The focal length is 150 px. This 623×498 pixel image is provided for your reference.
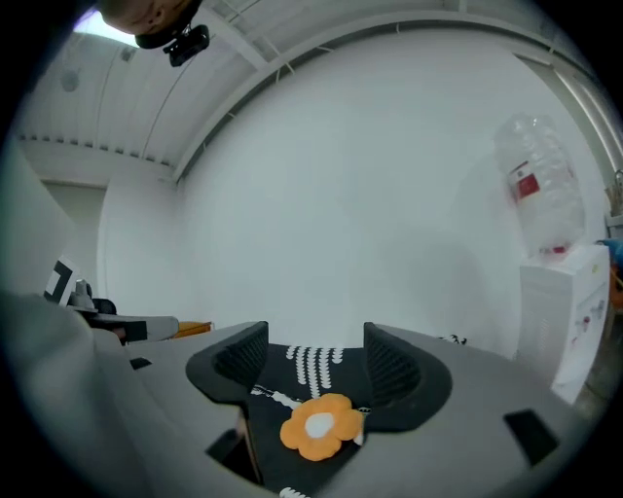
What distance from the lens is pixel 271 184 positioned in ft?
2.705

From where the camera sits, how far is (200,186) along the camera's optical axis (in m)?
1.298

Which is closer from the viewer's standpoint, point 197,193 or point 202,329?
point 202,329

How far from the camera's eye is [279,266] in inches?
30.97

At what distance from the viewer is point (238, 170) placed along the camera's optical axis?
983 mm

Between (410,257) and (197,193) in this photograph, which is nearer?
(410,257)

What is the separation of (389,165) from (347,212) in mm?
279

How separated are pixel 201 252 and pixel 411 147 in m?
1.722

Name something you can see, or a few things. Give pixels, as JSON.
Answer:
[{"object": "orange flower pillow", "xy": [317, 426]}, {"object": "dispenser", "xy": [575, 310]}]

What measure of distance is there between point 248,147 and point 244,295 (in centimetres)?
109.8

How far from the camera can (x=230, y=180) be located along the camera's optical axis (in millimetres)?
1023

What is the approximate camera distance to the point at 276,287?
79.6 cm

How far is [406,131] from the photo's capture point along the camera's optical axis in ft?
1.637

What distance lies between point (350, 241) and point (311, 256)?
0.650 feet

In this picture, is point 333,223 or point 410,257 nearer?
point 410,257

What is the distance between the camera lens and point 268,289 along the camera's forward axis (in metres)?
0.825

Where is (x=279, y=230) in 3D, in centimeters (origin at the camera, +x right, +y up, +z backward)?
(-20.0, 11.2, -78.9)

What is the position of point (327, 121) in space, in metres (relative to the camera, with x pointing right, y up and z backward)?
(0.061, 0.722, -0.668)
